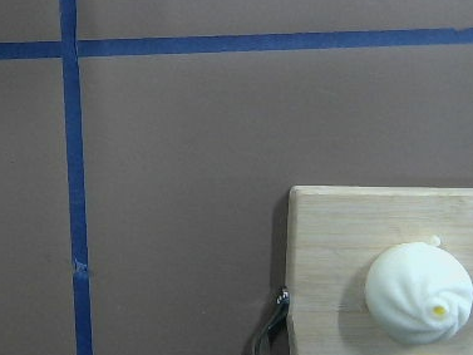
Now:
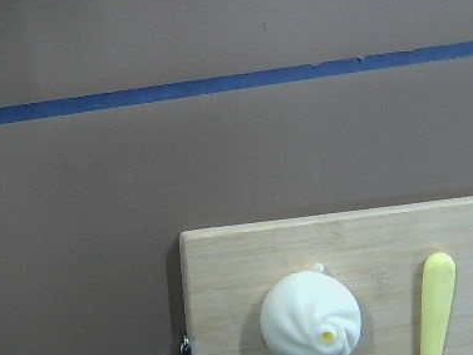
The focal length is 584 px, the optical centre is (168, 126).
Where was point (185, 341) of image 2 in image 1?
[284, 294]
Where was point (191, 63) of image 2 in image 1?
[326, 14]
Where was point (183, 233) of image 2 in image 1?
[296, 188]
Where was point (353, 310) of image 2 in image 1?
[467, 289]
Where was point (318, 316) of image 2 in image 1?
[431, 289]
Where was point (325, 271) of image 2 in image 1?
[441, 245]
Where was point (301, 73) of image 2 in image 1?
[442, 37]
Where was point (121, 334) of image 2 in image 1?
[219, 277]
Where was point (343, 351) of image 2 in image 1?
[451, 328]
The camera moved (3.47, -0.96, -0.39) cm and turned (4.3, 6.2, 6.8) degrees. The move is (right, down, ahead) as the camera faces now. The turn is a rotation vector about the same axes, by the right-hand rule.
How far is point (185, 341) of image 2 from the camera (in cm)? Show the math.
Same point in image 1: (284, 294)
Lens distortion: small
With the camera's turn undone = (284, 294) rotated by (-4.3, -6.2, -6.8) degrees = (243, 328)
Shift in x = 243 - 185 = 58 px
Pixels from centre = 243 - 168 = 75 px
Depth = (focal length * move right - pixels from centre * move ahead) / shift = (584 * 3.47 - 75 * (-0.39)) / 58 = (2026.48 - (-29.25)) / 58 = 2055.73 / 58 = 35.4 cm
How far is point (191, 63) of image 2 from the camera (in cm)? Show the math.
Same point in image 1: (326, 14)
Lens distortion: small
With the camera's turn undone = (326, 14) rotated by (-4.3, -6.2, -6.8) degrees = (247, 47)
Shift in x = 247 - 191 = 56 px
Pixels from centre = 247 - 168 = 79 px
Depth = (focal length * move right - pixels from centre * move ahead) / shift = (584 * 3.47 - 79 * (-0.39)) / 56 = (2026.48 - (-30.81)) / 56 = 2057.29 / 56 = 36.7 cm
